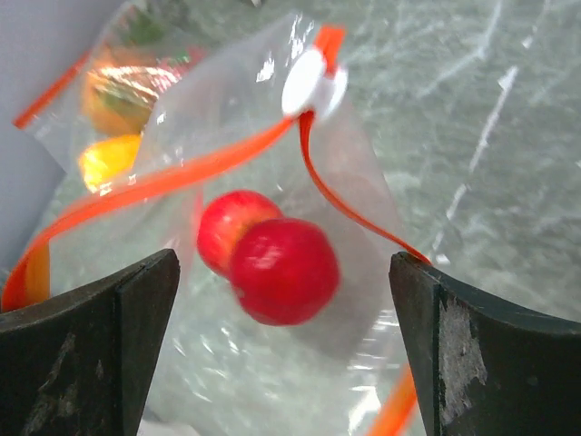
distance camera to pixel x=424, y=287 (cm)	10.9
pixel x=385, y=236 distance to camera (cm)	30.0
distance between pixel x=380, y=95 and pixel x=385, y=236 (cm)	14.0
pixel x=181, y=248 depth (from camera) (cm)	39.3
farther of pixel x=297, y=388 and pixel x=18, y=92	pixel x=18, y=92
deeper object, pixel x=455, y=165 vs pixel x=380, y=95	pixel x=380, y=95
